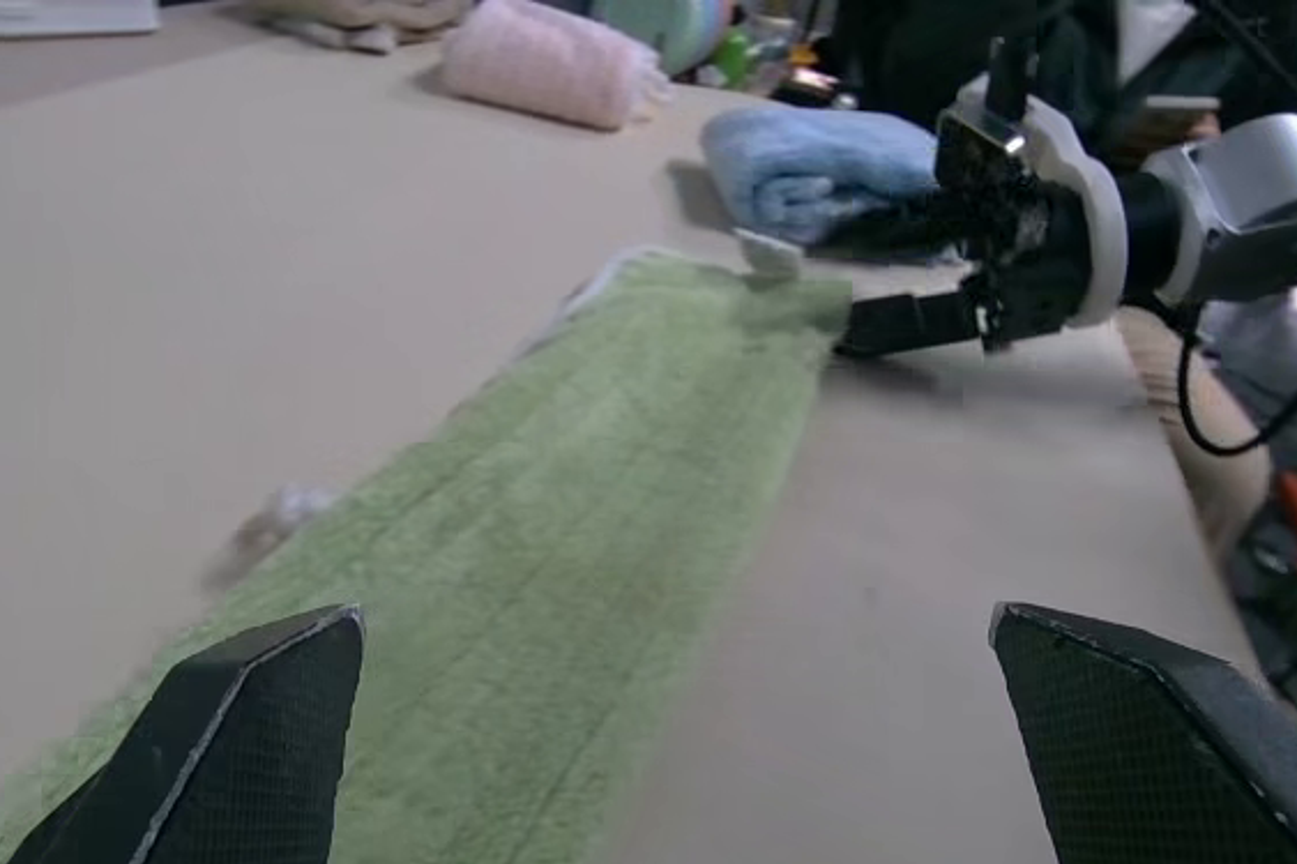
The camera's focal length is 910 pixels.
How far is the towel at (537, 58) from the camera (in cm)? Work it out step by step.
Real size ≈ 15.5 cm
Opposite edges: (449, 37), (667, 89)
Apparent size = √((667 − 449)² + (89 − 37)²) = 224 px
Depth = focal length × real size / apparent size = 910 × 15.5 / 224 = 63.0 cm
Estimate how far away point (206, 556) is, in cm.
22.0
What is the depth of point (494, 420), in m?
0.293
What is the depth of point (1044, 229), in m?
0.353
